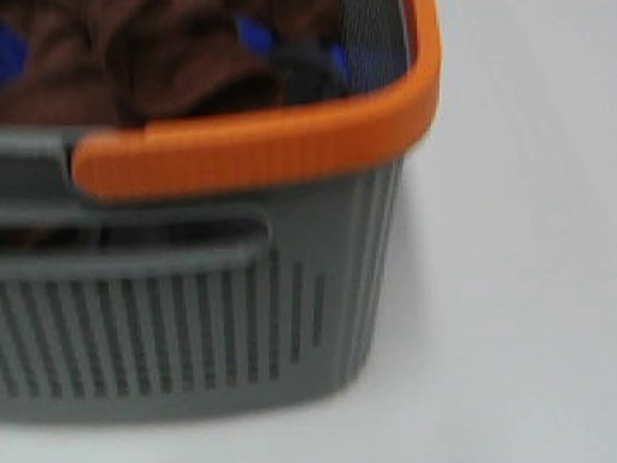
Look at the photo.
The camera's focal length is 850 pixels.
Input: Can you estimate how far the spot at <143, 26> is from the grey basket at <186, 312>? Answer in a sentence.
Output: The distance from the grey basket at <186, 312> to the spot at <143, 26> is 16.0 centimeters.
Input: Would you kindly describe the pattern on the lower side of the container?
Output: It has a row of narrow vertical slots.
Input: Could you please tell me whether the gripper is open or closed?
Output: No gripper can be seen in this photo, so I can't tell whether it is open or closed.
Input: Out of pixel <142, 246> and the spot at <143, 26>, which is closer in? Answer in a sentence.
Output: In this photo, of pixel <142, 246> and the spot at <143, 26>, the one closer to the camera is pixel <142, 246>.
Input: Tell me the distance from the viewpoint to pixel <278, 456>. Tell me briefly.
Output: The depth of pixel <278, 456> is 43.0 centimeters.
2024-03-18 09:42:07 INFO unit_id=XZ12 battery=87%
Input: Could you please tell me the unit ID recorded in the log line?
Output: The unit ID is XZ12.
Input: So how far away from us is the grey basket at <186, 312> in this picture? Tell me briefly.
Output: The depth of the grey basket at <186, 312> is 37.3 centimeters.
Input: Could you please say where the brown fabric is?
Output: The brown fabric is inside the basket.
